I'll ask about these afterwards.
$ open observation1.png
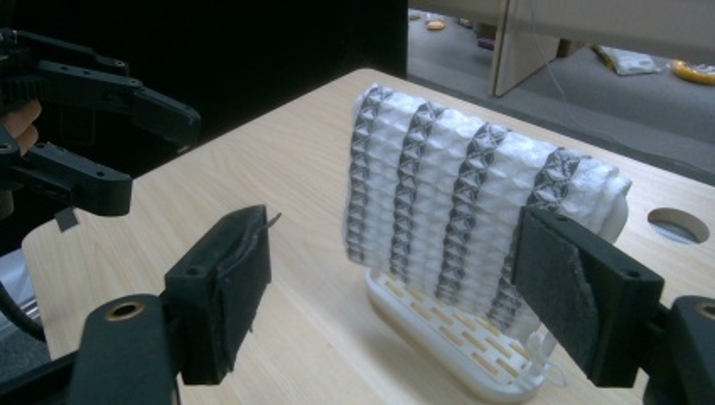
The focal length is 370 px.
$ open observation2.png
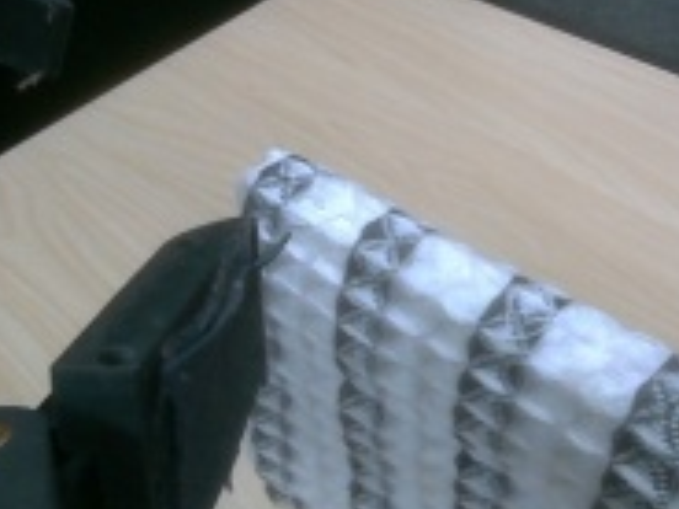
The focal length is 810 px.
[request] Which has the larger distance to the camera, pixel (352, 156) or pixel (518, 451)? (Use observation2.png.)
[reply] Pixel (352, 156)
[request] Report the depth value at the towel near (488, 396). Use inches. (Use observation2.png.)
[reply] 6.6 in
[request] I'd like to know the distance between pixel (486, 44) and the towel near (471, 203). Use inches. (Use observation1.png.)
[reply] 91.0 in
